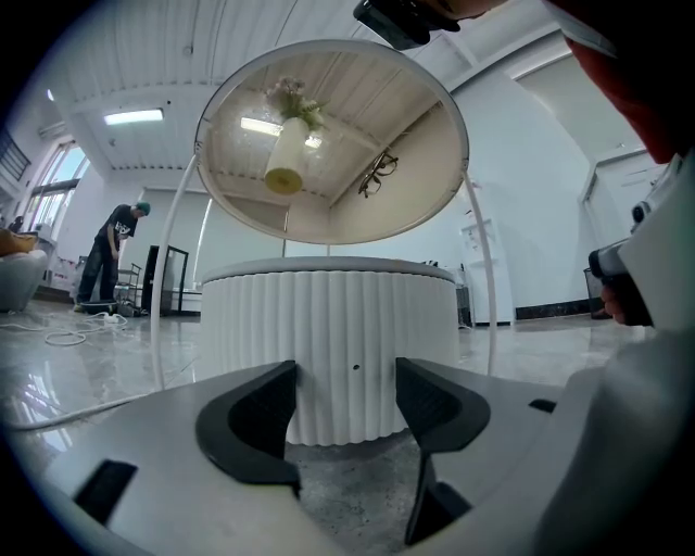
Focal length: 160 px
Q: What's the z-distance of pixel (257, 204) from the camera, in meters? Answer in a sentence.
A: From the lens, pixel (257, 204) is about 0.352 m away.
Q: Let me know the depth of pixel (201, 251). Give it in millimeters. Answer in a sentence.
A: Pixel (201, 251) lies at roughly 2371 mm from the camera.
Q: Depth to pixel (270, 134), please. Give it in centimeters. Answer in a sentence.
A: Pixel (270, 134) lies at roughly 18.7 cm from the camera.
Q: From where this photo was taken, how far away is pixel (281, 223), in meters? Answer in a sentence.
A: From the lens, pixel (281, 223) is about 0.451 m away.
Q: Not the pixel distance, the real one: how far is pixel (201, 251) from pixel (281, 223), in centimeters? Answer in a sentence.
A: A straight line from pixel (201, 251) to pixel (281, 223) would be 315.3 cm long.
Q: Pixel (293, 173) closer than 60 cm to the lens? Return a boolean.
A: true
